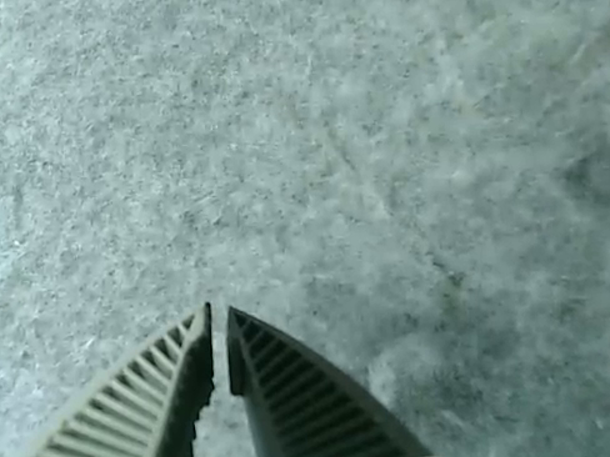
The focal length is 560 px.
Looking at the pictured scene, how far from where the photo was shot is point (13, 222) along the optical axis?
0.597 feet

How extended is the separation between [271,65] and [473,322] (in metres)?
0.10

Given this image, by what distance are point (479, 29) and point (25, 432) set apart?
0.586 feet

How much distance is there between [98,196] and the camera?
0.18 metres

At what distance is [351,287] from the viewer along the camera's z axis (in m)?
0.16

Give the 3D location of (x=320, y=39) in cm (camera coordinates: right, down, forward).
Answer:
(0.5, -5.9, 17.7)

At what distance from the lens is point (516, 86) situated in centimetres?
16.2

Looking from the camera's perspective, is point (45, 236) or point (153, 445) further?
point (45, 236)

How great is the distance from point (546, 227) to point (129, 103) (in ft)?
0.43

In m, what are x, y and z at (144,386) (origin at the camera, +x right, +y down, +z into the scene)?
(-0.028, 0.028, 0.098)

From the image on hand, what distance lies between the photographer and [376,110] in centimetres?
16.8

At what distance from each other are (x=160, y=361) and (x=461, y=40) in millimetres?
125

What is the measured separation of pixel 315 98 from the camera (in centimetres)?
17.3

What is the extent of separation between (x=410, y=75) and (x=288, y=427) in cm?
11.3

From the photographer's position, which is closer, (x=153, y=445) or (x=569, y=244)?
(x=153, y=445)

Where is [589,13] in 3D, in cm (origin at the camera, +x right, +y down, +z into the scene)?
(7.8, -6.0, 16.3)

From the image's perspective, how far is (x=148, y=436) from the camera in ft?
0.29

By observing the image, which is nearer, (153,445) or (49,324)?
(153,445)

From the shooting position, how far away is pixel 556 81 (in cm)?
16.0

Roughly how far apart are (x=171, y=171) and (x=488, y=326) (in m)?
0.10

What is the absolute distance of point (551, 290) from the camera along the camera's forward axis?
14.7 cm
